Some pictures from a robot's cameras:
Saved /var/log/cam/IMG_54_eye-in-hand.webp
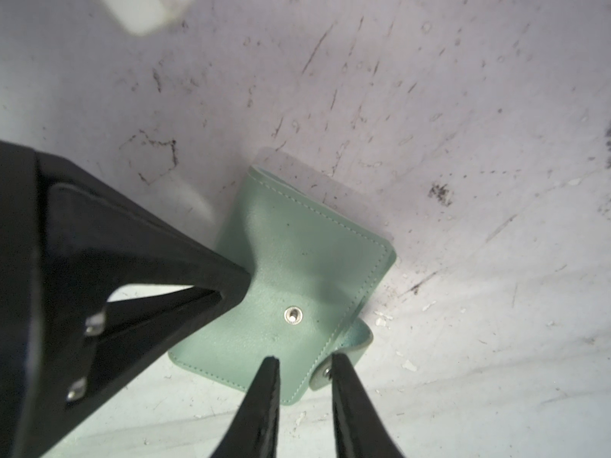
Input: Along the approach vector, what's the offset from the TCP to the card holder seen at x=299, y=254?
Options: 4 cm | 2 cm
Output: 4 cm
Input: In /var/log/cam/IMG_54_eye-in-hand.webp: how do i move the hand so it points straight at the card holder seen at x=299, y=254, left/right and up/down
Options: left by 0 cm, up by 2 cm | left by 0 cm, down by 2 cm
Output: left by 0 cm, up by 2 cm
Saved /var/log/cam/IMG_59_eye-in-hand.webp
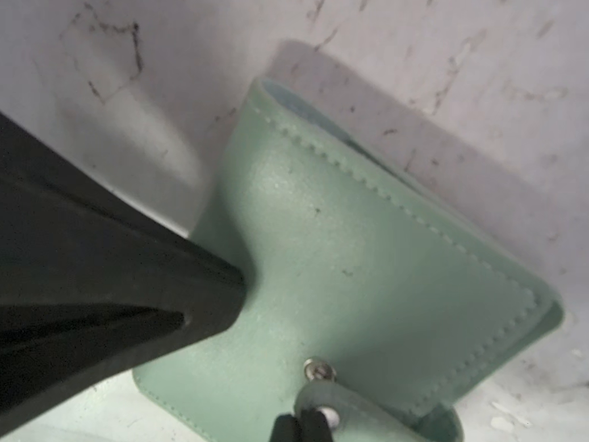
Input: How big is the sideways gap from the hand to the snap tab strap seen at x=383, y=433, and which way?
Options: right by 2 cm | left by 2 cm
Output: right by 2 cm
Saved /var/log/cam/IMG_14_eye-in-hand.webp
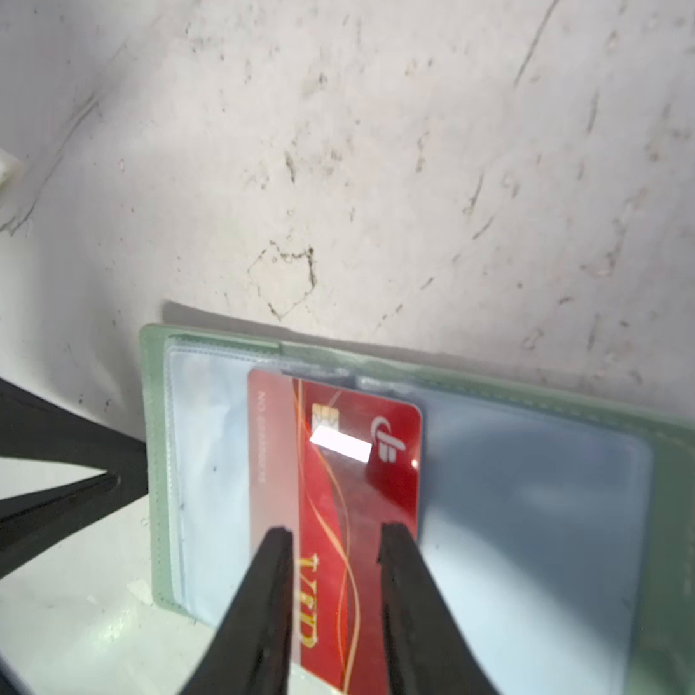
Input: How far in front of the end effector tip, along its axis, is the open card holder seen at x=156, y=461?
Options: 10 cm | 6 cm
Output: 6 cm
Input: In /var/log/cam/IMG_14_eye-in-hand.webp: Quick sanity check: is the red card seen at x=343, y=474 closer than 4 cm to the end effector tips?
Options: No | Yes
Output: Yes
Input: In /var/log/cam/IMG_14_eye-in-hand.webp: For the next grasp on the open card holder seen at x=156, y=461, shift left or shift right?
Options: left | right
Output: left
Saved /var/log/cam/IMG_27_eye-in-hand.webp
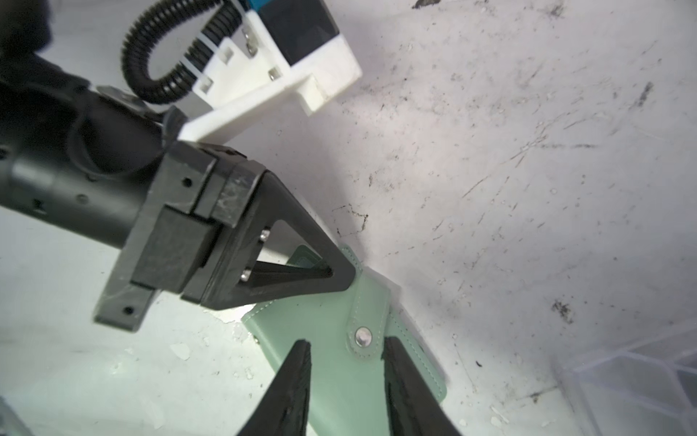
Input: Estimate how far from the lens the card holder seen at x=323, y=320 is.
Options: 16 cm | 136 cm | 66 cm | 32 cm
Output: 16 cm
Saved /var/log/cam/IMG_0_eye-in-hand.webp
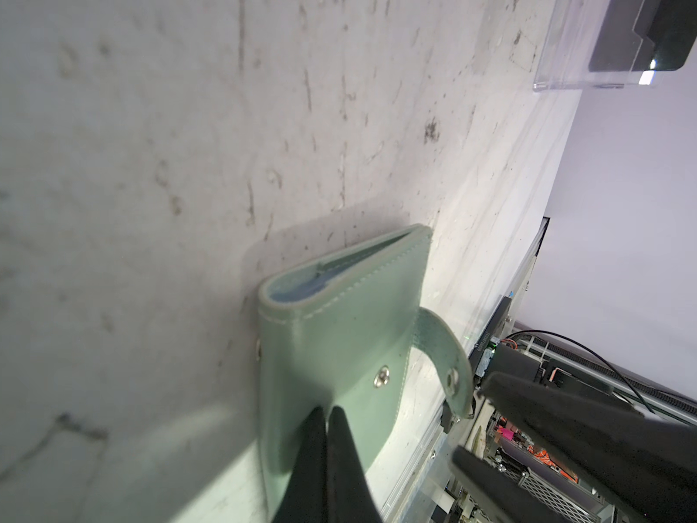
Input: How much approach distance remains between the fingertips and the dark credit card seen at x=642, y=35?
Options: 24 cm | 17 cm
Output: 17 cm
